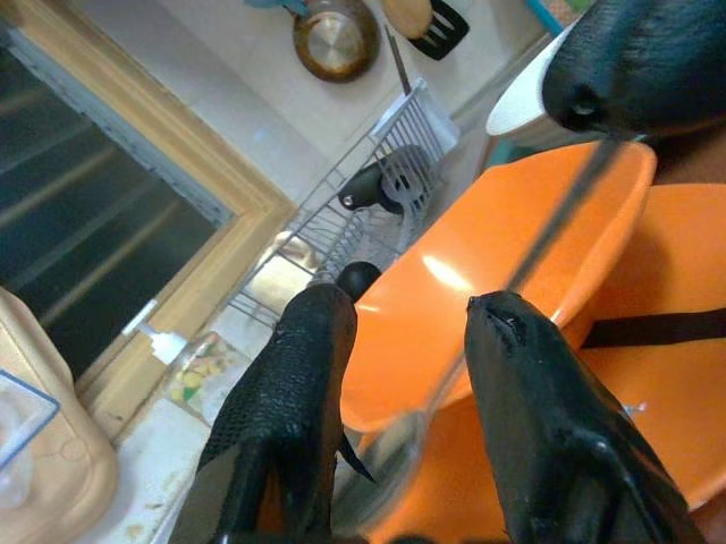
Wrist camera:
Q1. quick check: the spot at pixel <7, 252> or the spot at pixel <614, 82> closer to cam? Reply in plain English.
A1. It's the spot at pixel <614, 82>.

Q2. How far back is the spot at pixel <57, 449> relative to the spot at pixel <332, 321>, as seen by the camera? Give it in cm. Reply in plain English.
A2. 34.8 centimeters more distance.

Q3. how far apart the spot at pixel <550, 83> and the spot at pixel <57, 449>
Give it in cm. Reply in plain English.
A3. The distance is about 51.5 centimeters.

Q4. Okay, the spot at pixel <652, 71> versus the spot at pixel <482, 99>: which one's closer to the camera? Reply in plain English.
A4. The spot at pixel <652, 71> is closer.

Q5. Can you tell how far the spot at pixel <550, 83> is from the camera? Give it in cm. Reply in plain English.
A5. Depth: 7.8 centimeters.

Q6. Estimate, in the real 3D scene, the distance from the spot at pixel <7, 252> to the spot at pixel <332, 321>. Give it in cm. Reply in plain English.
A6. About 64.7 centimeters.

Q7. Give me the direct distance from the spot at pixel <482, 99> to the spot at pixel <652, 71>. Give it in cm. Reply in plain English.
A7. I get 71.9 centimeters.

